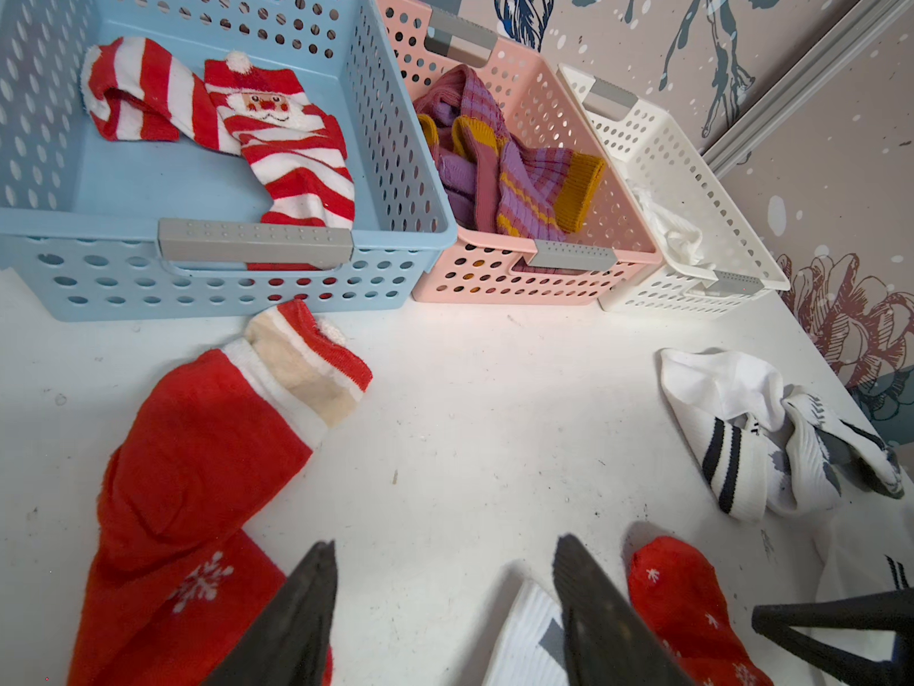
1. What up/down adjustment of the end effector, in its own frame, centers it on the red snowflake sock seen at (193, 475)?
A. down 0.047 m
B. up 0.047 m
A
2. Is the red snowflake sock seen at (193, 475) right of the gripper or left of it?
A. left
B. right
A
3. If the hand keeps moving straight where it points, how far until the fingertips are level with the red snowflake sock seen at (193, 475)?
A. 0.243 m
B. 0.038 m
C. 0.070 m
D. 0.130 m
C
